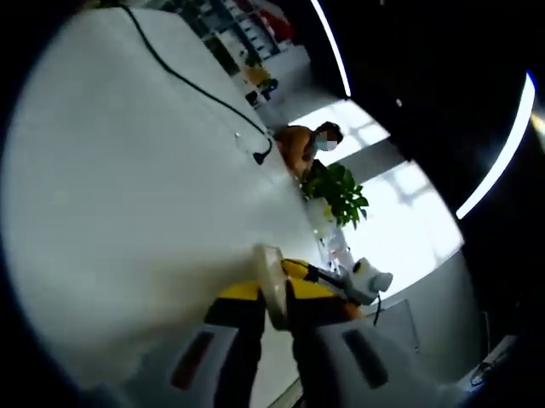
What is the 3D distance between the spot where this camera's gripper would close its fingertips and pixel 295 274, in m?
0.174

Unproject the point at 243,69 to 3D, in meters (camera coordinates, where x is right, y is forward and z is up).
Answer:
(-0.515, 2.093, 1.982)

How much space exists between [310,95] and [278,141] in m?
3.944

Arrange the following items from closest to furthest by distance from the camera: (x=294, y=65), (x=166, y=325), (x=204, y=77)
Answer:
(x=166, y=325)
(x=204, y=77)
(x=294, y=65)

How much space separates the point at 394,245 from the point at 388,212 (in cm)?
49.4

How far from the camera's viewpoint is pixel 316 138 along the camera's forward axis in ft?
3.873

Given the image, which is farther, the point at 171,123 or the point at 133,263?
the point at 171,123

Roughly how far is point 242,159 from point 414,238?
8.504ft

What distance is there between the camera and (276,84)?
3.000 meters

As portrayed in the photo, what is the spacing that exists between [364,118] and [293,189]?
10.944 ft

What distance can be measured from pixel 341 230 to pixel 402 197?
1103mm

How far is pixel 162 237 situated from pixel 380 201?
280.3 centimetres

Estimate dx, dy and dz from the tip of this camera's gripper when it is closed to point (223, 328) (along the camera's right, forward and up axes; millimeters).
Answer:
(-19, -68, -1)

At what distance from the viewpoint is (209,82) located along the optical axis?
1.204ft

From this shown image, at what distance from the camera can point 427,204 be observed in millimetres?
1986

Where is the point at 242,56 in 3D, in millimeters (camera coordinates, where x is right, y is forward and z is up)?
(-540, 2017, 2224)

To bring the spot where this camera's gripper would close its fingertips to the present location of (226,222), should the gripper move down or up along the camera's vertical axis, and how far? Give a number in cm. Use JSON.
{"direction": "up", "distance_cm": 2.5}

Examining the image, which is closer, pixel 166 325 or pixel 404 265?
pixel 166 325

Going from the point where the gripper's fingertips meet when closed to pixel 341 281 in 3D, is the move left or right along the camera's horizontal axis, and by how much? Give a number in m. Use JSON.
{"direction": "right", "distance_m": 0.123}

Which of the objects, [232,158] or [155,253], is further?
[232,158]

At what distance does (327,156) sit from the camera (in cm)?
314.6

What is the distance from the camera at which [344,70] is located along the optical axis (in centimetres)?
276.7

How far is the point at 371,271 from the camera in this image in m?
0.260

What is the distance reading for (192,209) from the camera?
0.523 ft

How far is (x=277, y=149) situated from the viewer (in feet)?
3.483

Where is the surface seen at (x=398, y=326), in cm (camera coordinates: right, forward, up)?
(146.7, 137.6, -152.7)

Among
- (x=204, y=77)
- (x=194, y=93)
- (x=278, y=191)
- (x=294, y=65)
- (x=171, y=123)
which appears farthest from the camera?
(x=294, y=65)
